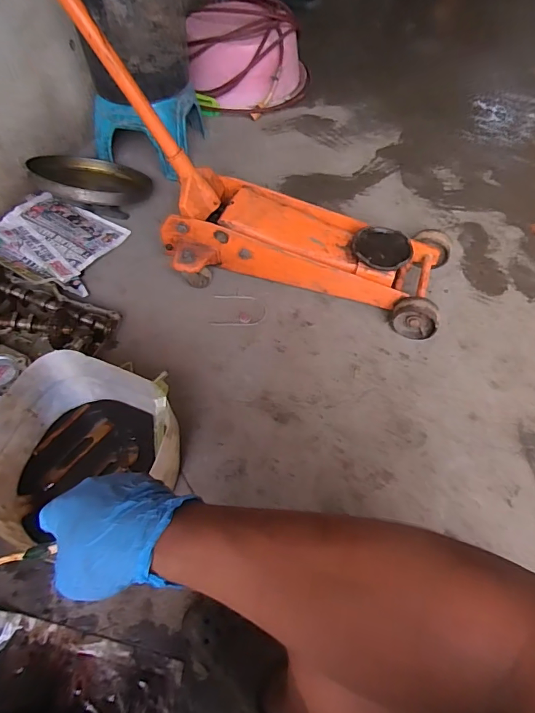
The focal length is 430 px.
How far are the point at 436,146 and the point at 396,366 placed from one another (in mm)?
844

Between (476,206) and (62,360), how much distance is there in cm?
113.4

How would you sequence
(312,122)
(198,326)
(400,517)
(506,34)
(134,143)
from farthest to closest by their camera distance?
1. (506,34)
2. (312,122)
3. (134,143)
4. (198,326)
5. (400,517)

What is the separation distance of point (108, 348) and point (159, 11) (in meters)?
0.781

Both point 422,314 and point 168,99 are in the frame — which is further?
point 168,99

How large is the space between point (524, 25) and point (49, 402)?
241.3cm

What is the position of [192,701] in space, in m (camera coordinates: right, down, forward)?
(-0.108, 0.484, 0.637)

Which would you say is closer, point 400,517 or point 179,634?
point 179,634

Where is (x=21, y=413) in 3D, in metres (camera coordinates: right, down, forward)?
(-0.432, 0.098, 0.743)

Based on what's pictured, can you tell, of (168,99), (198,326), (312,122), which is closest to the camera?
(198,326)

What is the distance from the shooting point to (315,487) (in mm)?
797

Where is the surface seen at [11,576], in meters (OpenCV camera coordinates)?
(-0.421, 0.359, 0.710)

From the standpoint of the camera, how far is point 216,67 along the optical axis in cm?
135.9

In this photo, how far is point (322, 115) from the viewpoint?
1.455 meters

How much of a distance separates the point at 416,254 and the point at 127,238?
0.741 meters

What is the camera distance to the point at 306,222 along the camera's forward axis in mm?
999

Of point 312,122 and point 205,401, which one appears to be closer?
point 205,401

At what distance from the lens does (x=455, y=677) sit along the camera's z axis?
0.214 m

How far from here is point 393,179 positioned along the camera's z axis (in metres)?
1.294

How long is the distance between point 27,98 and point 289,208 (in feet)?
2.487

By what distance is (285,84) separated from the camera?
145.8 cm

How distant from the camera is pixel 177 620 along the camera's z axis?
2.237 feet

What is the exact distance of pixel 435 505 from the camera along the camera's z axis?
0.789 m
